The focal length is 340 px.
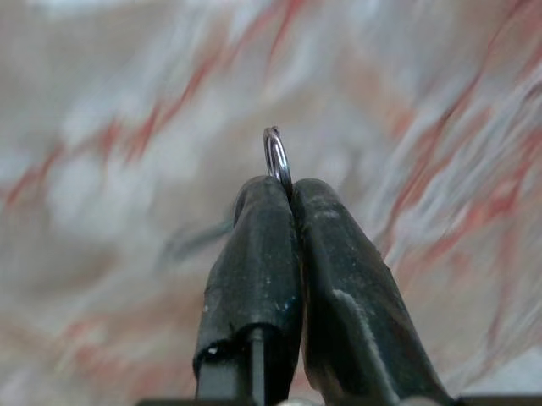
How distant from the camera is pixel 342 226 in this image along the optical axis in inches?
2.68

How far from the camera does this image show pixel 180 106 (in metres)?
0.182

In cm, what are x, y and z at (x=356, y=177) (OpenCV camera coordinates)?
(6.4, -1.6, 24.7)

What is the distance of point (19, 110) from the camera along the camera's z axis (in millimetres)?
158

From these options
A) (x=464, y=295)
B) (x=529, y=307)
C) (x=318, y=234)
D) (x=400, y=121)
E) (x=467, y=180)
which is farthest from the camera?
(x=529, y=307)

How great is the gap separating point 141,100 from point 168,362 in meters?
0.198

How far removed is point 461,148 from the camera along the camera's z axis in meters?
0.274

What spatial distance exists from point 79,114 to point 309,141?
13.1 centimetres

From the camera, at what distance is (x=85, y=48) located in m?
0.157

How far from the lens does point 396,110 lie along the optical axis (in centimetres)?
23.5

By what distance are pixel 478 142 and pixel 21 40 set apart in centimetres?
31.0

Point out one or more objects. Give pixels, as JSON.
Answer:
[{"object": "thin metal key ring", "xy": [277, 157]}]

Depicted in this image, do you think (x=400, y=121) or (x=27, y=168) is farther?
(x=400, y=121)

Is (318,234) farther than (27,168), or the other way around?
(27,168)

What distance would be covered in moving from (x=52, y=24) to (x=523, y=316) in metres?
0.604

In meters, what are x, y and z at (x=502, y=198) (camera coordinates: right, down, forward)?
(0.224, -0.001, 0.324)

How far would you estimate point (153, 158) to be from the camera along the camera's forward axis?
0.619 feet

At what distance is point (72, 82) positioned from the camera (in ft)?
0.526
